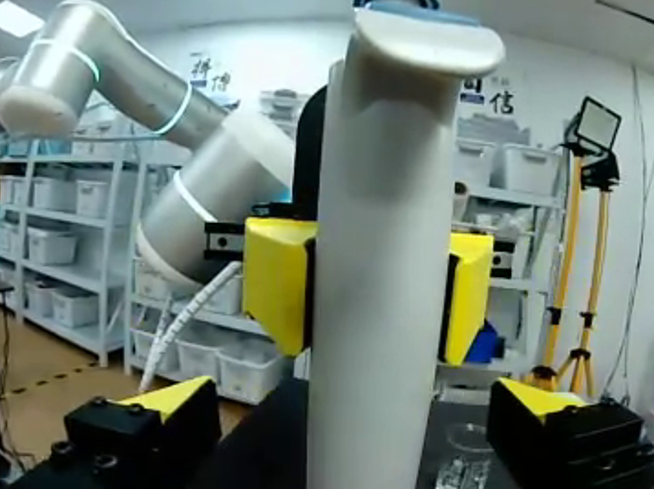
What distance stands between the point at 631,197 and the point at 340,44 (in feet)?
7.429

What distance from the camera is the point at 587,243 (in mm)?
2025

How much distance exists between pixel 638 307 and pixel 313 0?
10.083ft

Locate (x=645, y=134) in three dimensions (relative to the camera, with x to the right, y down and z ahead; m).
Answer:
(2.215, -0.796, 1.937)

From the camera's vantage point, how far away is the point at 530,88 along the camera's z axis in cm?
214.8

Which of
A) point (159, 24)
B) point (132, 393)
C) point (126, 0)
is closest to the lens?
point (132, 393)

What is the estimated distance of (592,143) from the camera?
144.7cm

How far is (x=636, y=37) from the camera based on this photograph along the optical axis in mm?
1637

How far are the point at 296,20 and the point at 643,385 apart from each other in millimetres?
3689

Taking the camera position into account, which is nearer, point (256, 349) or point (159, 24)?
point (256, 349)

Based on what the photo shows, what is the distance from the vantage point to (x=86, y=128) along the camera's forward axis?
2.261 meters

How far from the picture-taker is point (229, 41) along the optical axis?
2634 millimetres

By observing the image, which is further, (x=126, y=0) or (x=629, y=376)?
(x=126, y=0)

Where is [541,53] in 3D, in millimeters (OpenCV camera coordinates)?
(1453, -1334, 2125)

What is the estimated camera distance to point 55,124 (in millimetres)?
394

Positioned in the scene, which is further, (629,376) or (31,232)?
(31,232)

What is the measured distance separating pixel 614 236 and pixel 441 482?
2.407 m

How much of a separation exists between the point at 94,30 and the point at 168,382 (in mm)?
2211

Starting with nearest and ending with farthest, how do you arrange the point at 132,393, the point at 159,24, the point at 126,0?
1. the point at 132,393
2. the point at 126,0
3. the point at 159,24

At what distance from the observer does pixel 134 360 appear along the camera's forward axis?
2160 mm

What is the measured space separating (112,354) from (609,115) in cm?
334.8

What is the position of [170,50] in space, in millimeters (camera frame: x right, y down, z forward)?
(-1338, -1622, 2759)

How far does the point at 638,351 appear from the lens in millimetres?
1938
